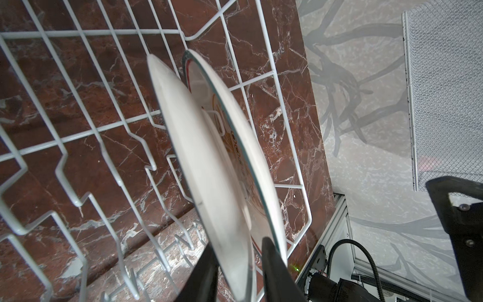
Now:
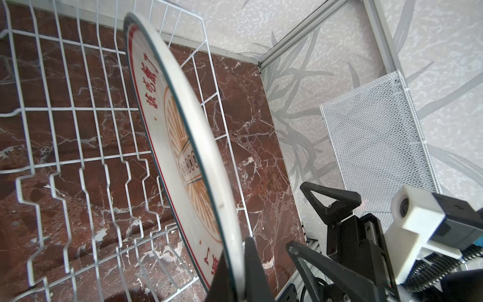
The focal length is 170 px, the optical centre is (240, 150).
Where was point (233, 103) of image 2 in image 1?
[252, 20]
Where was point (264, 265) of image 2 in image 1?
[296, 235]
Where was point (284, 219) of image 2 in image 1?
[315, 180]
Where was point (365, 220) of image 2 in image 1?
moved
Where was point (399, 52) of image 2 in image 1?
out of view
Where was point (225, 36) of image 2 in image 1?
out of view
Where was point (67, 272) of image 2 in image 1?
out of view
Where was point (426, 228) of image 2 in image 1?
out of view
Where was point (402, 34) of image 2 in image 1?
out of view
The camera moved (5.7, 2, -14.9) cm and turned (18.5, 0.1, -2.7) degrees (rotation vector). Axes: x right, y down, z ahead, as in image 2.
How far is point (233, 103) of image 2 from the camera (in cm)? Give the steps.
In image 1: (252, 20)
Lens distortion: small, but non-square pixels can throw off triangulation
Depth by eye ≈ 54.2 cm
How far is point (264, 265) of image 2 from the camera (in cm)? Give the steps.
In image 1: (296, 235)
Lens distortion: small, but non-square pixels can throw off triangulation
Depth by eye ≈ 48.8 cm
